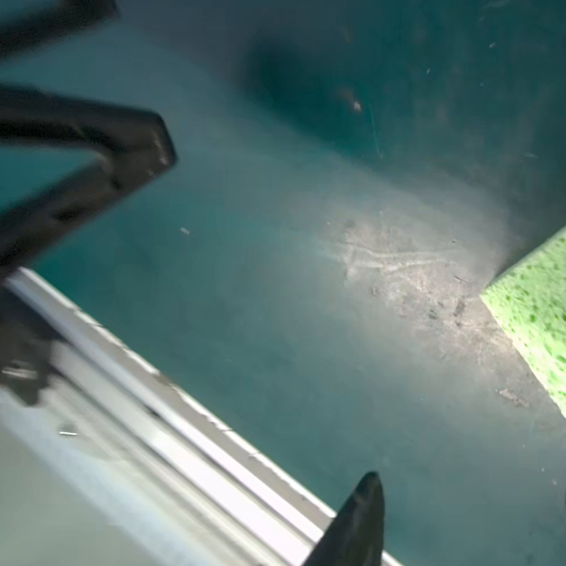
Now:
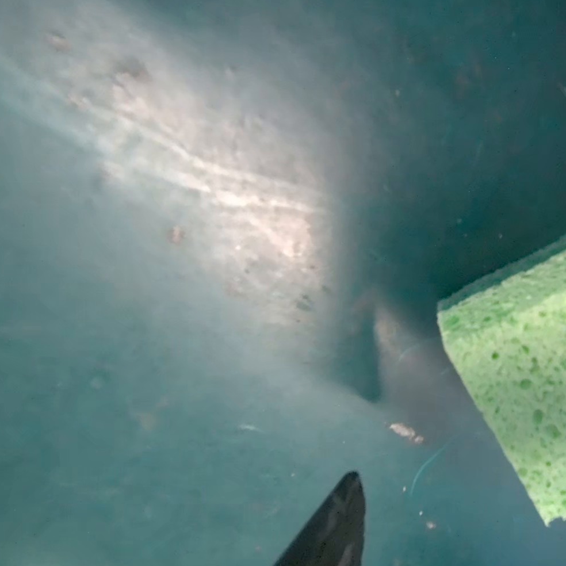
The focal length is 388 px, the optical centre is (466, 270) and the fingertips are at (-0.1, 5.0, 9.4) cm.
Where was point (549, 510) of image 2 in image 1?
out of view
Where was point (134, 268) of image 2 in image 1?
[361, 312]
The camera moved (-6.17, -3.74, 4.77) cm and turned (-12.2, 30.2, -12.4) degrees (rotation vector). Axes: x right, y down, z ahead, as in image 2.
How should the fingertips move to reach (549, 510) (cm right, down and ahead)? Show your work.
In image 1: out of view, so can't triangulate
Estimated depth ≈ 10.4 cm
Right of the camera ≈ 2.2 cm
Down from the camera ≈ 6.0 cm
Offset = (right, down, depth) - fingertips = (2.2, 6.0, 10.4) - (-0.1, 5.0, 9.4) = (2.3, 1.0, 1.0) cm
Would closing now pinch that exact spot? maybe
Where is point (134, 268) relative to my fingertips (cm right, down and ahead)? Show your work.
In image 1: (361, 312)
Lens distortion: small
Corrected for the turn = (361, 312) rotated by (12.2, -30.2, 12.4) degrees = (73, 166)
Parallax in y = 166 - 268 = -102 px
Pixels from centre = 166 - 270 = -104 px
Depth = (focal length * move down - pixels from centre * move ahead) / parallax = (388 * (-3.74) - (-104) * 4.77) / (-102) = (-1451.12 - (-496.08)) / (-102) = -955.04 / (-102) = 9.4 cm
Right of the camera = (x - centre x) * depth / focal length = (134 - 466) * 9.4 / 388 = -8.0 cm
Down from the camera = (y - centre y) * depth / focal length = (268 - 270) * 9.4 / 388 = 0.0 cm
Offset = (right, down, depth) - fingertips = (-8.0, 0.0, 9.4) - (-0.1, 5.0, 9.4) = (-7.9, -5.0, 0.0) cm
Would closing now pinch that exact spot? no
